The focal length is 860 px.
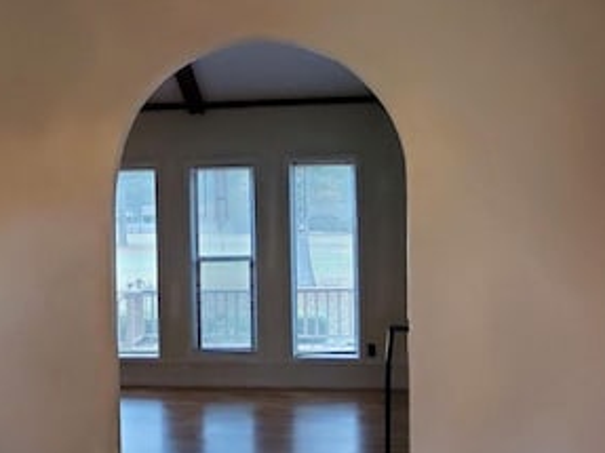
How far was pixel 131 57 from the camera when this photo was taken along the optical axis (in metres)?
3.82

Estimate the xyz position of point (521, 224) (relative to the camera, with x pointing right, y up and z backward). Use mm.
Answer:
(912, 8, -3720)

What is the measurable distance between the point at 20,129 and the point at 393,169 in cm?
397

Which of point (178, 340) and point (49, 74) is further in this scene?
point (178, 340)

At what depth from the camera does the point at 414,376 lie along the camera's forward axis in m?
3.77

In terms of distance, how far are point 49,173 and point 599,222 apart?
2385 millimetres

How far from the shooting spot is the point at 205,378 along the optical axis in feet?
24.2

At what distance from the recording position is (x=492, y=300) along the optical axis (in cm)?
373

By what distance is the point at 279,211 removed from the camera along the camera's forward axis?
735 centimetres

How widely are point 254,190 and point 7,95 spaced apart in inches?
145

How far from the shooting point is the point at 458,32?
3.73 m

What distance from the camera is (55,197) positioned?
384 centimetres

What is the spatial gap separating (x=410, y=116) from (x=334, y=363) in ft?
12.7

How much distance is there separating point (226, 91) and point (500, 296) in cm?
401

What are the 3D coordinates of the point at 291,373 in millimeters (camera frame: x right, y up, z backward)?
(-98, -1249, -7324)

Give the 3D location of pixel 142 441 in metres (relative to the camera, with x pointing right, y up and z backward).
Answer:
(-1.03, -1.38, -5.46)

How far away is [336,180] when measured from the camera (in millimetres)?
7358

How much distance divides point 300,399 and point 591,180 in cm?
374

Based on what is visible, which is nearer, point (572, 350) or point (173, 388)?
point (572, 350)

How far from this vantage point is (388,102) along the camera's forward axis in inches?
147

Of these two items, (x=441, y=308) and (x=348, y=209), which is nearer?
(x=441, y=308)
